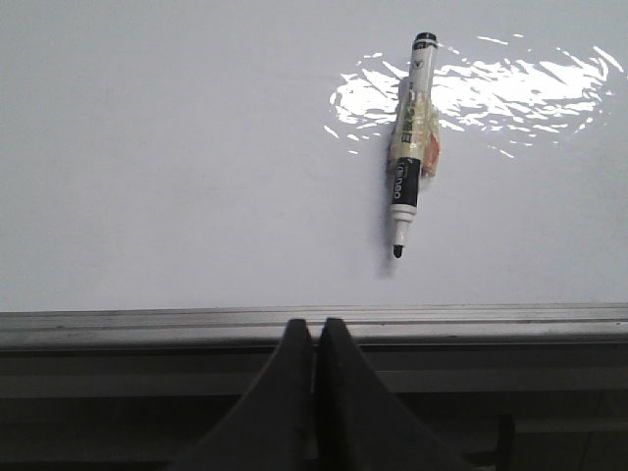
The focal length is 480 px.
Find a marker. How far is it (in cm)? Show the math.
Position in the image: (410, 136)
Edges: (393, 228), (432, 33)
Size in pixels = √((432 − 393)² + (228 − 33)²) = 199 px
Physical size ≈ 11.8 cm
Distance from the camera = focal length × physical size ÷ size in pixels = 480 × 11.8 ÷ 199 = 28.5 cm
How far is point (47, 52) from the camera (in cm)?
31.2
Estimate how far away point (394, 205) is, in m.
0.270
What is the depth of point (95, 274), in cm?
28.3
